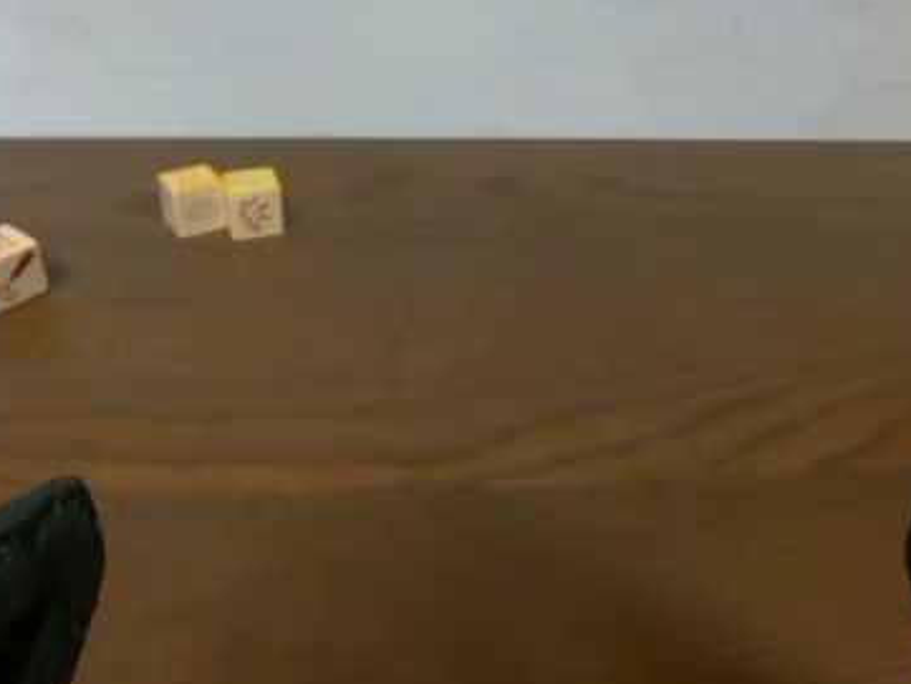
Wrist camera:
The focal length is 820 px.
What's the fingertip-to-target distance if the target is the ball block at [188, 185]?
16.0 in.
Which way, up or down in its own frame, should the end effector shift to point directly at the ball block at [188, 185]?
Down.
